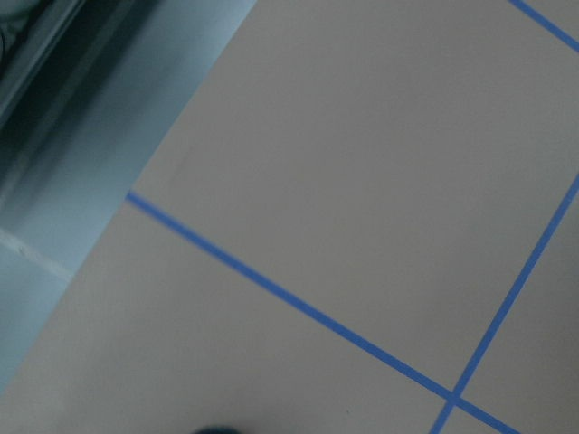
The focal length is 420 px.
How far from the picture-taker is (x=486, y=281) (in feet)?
1.50

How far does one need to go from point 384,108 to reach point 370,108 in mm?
16

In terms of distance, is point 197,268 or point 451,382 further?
point 451,382

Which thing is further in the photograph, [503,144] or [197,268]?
[503,144]

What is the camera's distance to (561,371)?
46.8 cm

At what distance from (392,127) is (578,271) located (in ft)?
0.88

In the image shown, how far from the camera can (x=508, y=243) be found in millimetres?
460

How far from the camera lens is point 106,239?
418mm

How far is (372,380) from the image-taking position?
0.45 m

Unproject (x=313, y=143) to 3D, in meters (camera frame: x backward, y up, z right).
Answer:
(-0.437, 0.079, 0.025)

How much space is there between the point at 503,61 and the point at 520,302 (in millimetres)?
264

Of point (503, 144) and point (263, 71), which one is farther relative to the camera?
point (503, 144)

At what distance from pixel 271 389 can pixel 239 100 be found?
0.983 feet

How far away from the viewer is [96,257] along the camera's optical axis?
0.42 metres

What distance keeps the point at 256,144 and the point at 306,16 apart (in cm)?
14.2

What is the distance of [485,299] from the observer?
1.504 ft

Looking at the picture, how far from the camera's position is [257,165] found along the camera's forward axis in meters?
0.43

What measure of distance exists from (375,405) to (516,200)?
0.27 metres

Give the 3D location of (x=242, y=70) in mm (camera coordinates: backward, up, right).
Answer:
(-427, 151, -48)

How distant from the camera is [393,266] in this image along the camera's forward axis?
1.469 ft

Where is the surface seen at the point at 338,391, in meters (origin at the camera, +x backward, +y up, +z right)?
(-0.444, -0.183, 0.052)
